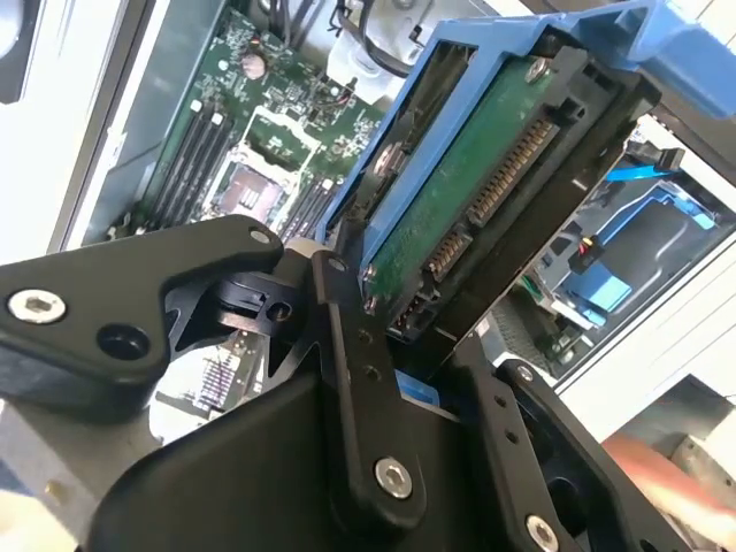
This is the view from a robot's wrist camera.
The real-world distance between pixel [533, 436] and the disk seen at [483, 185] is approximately 6.0 cm.
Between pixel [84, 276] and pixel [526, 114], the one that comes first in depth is pixel [84, 276].
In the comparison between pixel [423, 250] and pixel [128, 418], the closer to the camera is pixel [128, 418].
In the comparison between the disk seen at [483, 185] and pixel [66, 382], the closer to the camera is pixel [66, 382].
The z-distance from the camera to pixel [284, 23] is 41.4 cm.
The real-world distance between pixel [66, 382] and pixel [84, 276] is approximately 2.0 cm.
